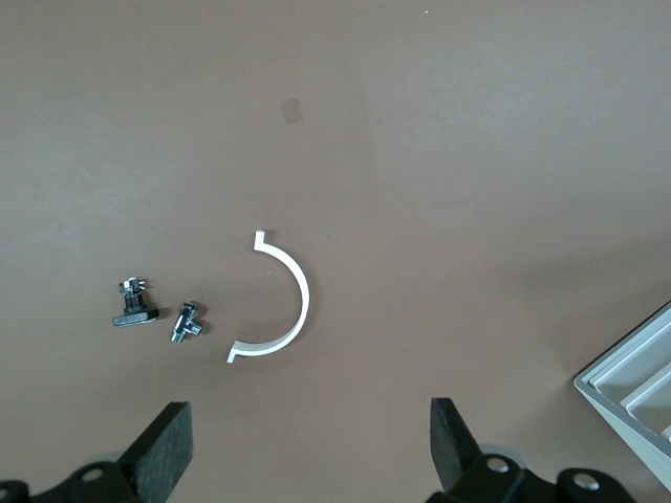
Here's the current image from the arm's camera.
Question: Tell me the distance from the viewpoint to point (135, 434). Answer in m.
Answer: 0.619 m.

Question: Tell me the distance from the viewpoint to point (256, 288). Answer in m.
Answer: 0.580 m.

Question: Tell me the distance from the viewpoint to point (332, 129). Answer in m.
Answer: 0.543 m.

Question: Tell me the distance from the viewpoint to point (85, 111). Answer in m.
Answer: 0.541 m.

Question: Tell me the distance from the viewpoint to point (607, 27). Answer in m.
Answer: 0.520 m.

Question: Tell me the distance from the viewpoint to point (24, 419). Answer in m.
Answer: 0.615 m.

